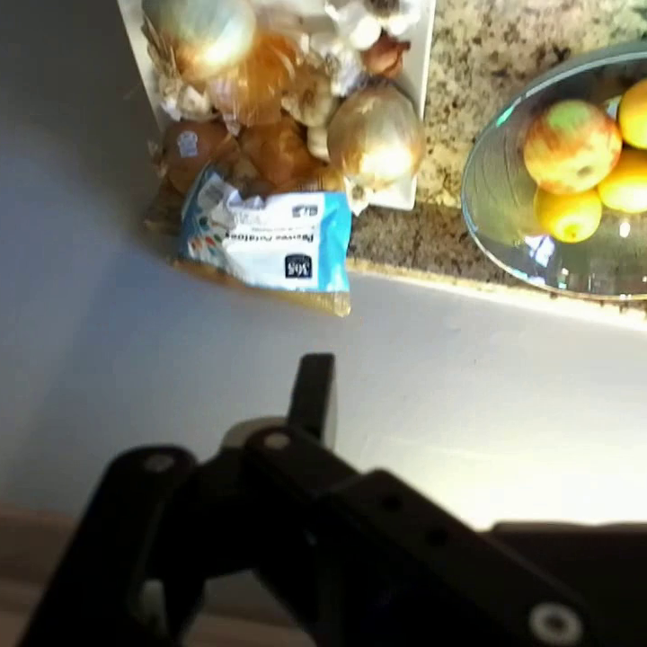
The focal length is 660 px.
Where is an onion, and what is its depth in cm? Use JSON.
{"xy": [375, 127], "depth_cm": 57.1}
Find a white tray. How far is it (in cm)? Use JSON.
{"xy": [411, 75], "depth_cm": 57.9}
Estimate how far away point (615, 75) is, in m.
0.565
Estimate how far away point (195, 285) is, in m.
0.698
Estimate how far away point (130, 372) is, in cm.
64.5
